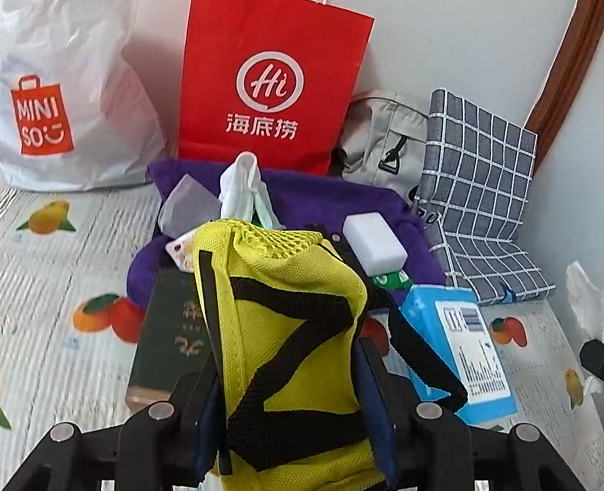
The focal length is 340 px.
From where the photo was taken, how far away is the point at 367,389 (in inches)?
3.74

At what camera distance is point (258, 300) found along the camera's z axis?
11.2 cm

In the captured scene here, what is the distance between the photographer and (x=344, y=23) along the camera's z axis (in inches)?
14.11

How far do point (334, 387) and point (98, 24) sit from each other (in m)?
0.375

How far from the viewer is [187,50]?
1.160ft

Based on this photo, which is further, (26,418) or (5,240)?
(5,240)

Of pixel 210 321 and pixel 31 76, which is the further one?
pixel 31 76

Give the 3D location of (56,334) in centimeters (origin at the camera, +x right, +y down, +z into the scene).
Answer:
(-23.1, 8.2, 25.4)

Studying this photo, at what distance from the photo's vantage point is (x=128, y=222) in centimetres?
37.9

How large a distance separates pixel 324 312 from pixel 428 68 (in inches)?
22.88

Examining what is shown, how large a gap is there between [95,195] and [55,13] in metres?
0.250

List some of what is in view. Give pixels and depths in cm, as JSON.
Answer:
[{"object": "grey bag", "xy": [383, 146], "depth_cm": 50.8}, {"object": "white sponge", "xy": [374, 242], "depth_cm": 40.0}, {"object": "checked cushion", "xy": [483, 184], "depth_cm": 48.8}, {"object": "dark green box", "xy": [171, 340], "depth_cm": 22.7}, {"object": "purple towel", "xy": [328, 201], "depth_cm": 49.4}, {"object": "red paper bag", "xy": [272, 78], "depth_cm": 39.5}]

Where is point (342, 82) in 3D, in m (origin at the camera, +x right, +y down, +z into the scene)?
(0.054, -0.216, 0.414)

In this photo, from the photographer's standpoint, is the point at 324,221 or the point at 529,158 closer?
the point at 324,221

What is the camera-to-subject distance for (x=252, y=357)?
0.101 metres

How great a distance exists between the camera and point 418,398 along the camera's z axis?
0.273ft

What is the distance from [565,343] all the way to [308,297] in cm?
55.8

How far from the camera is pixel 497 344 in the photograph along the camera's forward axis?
0.384m
